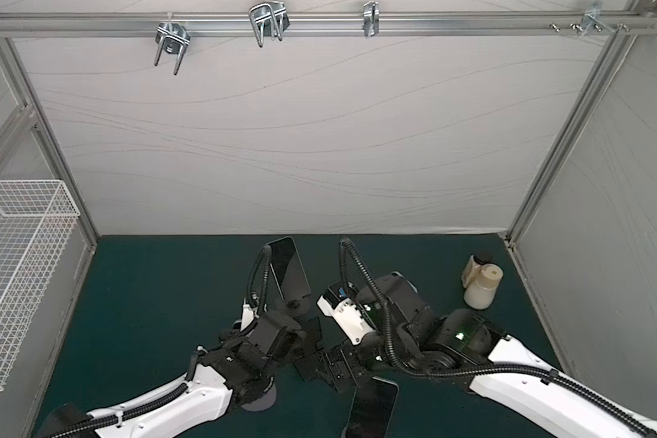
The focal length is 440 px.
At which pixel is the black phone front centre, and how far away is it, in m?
(380, 397), 0.745 m
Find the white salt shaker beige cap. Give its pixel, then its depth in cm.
(480, 295), 106.3 cm
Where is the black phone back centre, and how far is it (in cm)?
(283, 254), 102.2 cm
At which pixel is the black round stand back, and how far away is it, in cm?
(289, 308), 109.3 cm
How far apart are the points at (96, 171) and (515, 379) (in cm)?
101.9
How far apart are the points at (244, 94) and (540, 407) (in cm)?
79.6
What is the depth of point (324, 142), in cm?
104.9
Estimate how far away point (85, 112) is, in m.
0.985
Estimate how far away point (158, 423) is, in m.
0.492
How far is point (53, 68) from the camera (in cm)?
91.0
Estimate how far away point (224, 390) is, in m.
0.575
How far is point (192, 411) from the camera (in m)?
0.537
